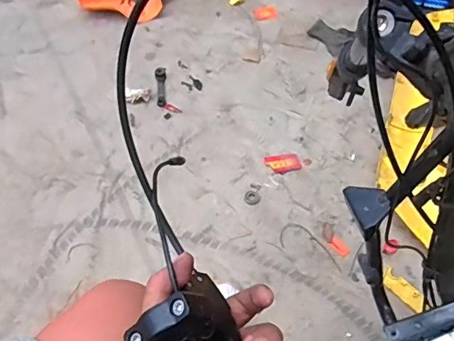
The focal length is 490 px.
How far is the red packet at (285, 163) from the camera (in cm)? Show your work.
Edge pixels: (265, 165), (301, 161)
True size ≈ 8.6 cm
Size in the image = √((301 - 265)² + (165 - 161)²) = 36 px
Depth = focal length · true size / size in the image = 490 · 8.6 / 36 = 117.1 cm
